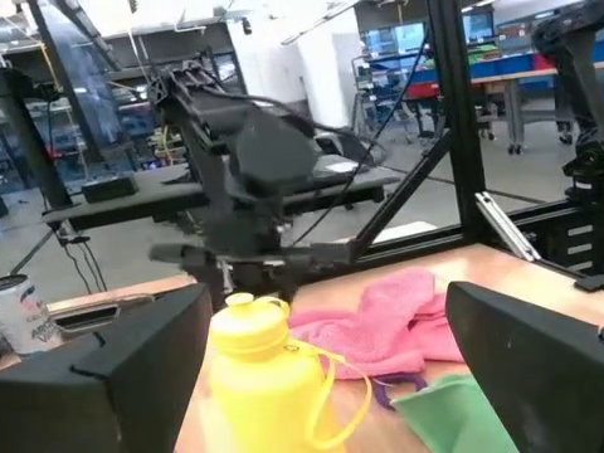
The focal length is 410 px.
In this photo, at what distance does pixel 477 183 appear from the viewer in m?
0.68

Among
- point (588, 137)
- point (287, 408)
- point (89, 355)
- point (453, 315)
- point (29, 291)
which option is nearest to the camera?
point (89, 355)

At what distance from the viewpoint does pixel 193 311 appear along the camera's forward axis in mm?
91

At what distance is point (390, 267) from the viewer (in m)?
0.66

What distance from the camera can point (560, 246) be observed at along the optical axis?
2.258 ft

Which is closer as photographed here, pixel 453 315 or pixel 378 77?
pixel 453 315

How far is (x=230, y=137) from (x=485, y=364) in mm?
323

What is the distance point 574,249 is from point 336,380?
1.671 feet

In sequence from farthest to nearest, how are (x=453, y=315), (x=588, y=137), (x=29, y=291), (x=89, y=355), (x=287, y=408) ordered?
(x=588, y=137) > (x=29, y=291) > (x=287, y=408) > (x=453, y=315) > (x=89, y=355)

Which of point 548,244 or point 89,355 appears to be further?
point 548,244

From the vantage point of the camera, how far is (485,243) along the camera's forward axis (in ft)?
2.24

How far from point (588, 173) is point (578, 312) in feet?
1.13

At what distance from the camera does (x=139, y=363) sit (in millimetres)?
66

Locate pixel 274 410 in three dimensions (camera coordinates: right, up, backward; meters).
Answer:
(-0.018, -0.117, -0.257)

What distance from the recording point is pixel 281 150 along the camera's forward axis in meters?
0.35

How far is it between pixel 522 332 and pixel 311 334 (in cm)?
41.2

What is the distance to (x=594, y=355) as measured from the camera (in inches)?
2.53

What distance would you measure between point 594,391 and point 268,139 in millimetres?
318

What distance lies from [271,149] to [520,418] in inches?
11.80

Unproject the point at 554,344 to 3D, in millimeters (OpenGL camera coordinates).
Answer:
(42, -20, -71)

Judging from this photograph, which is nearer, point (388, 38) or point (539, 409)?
point (539, 409)

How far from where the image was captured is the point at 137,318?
7.8cm

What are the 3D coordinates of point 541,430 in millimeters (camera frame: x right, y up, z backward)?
(43, -37, -75)
